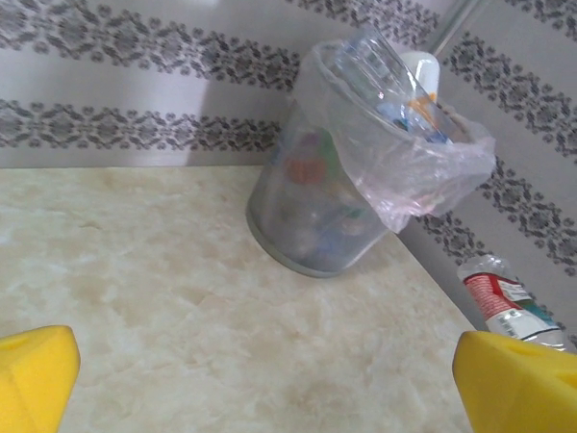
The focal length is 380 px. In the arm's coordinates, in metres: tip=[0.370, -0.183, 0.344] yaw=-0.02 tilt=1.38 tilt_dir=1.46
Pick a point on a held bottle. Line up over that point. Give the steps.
Held bottle: at (502, 301)
Spot straight below the gripper: below the picture
Error right in the picture ≈ 0.269 m
Error up in the picture ≈ 0.162 m
Picture right, in the arm's axes = (cos(yaw), sin(yaw)) = (cos(-0.02), sin(-0.02)) = (1.000, -0.020)
Picture up, in the arm's axes = (-sin(yaw), cos(yaw)) = (0.020, 1.000)
Move = error right * picture right + error up * picture up = 0.269 * (1.000, -0.020) + 0.162 * (0.020, 1.000) = (0.272, 0.157) m
New position = tip + move = (0.370, -0.183) + (0.272, 0.157) = (0.642, -0.026) m
Distance to move = sqrt(0.272^2 + 0.157^2) = 0.314 m
Lined up before moving (within 0.02 m)? 0.314 >= 0.02, so no
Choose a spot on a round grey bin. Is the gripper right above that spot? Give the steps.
Round grey bin: at (332, 202)
Spot straight below the gripper: below the picture
Error right in the picture ≈ 0.173 m
Error up in the picture ≈ 0.354 m
Picture right, in the arm's axes = (cos(yaw), sin(yaw)) = (cos(-0.02), sin(-0.02)) = (1.000, -0.020)
Picture up, in the arm's axes = (-sin(yaw), cos(yaw)) = (0.020, 1.000)
Move = error right * picture right + error up * picture up = 0.173 * (1.000, -0.020) + 0.354 * (0.020, 1.000) = (0.180, 0.351) m
New position = tip + move = (0.370, -0.183) + (0.180, 0.351) = (0.550, 0.168) m
Distance to move = sqrt(0.180^2 + 0.351^2) = 0.394 m
Lined up (within 0.02 m)? 0.394 >= 0.02, so no
